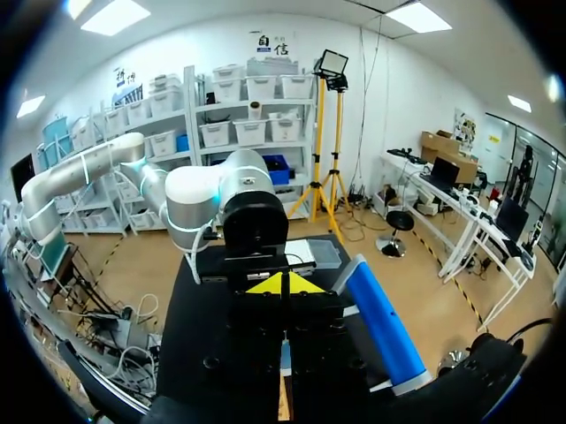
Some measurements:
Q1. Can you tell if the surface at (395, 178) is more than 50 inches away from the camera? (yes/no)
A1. yes

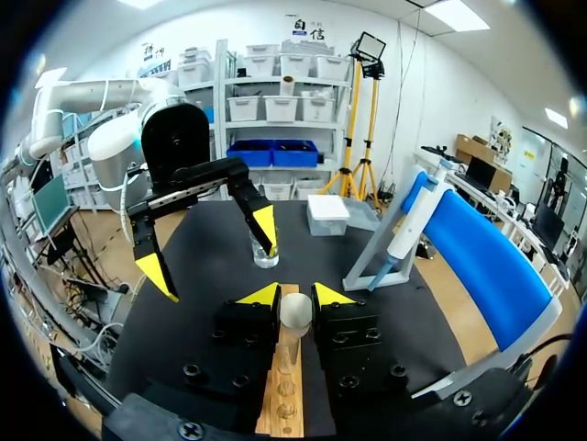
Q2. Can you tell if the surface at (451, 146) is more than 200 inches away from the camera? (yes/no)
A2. no

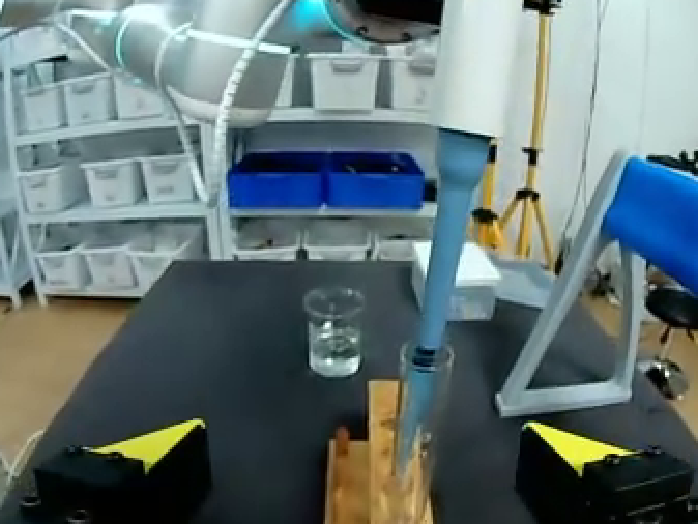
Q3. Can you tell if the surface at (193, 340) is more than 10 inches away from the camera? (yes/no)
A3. yes

